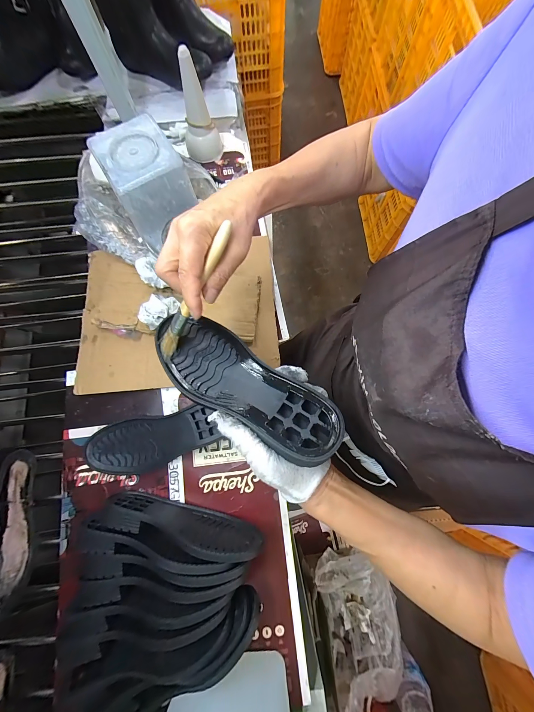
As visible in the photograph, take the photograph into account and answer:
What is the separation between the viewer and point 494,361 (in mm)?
169

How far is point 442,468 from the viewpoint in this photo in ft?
0.640

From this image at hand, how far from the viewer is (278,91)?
1.091 meters

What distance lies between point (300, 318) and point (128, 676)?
1.157 m

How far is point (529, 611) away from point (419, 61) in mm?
1336

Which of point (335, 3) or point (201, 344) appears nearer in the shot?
point (201, 344)

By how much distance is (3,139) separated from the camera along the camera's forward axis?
24.64 inches

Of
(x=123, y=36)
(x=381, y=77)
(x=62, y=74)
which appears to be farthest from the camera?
(x=381, y=77)

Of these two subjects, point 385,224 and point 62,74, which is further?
point 385,224

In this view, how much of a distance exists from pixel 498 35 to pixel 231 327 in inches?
14.29

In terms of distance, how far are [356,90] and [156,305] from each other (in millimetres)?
1730

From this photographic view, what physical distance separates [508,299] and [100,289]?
526mm

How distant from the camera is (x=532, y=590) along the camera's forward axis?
0.596 feet

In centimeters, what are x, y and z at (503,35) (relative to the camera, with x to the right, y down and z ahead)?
(16.0, -21.7, 17.7)

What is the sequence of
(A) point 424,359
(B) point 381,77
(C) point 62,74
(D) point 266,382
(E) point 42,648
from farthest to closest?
1. (B) point 381,77
2. (C) point 62,74
3. (E) point 42,648
4. (D) point 266,382
5. (A) point 424,359

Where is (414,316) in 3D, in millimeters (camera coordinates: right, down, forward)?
(114, -30, 203)

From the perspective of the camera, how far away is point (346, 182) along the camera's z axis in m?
0.328

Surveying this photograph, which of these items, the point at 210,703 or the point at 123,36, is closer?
the point at 210,703

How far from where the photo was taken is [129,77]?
58.2 centimetres

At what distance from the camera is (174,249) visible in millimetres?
244

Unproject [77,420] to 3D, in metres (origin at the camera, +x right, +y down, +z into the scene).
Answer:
(-0.296, 0.101, 0.409)

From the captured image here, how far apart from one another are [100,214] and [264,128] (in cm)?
113.5

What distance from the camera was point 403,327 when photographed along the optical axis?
20.6 centimetres
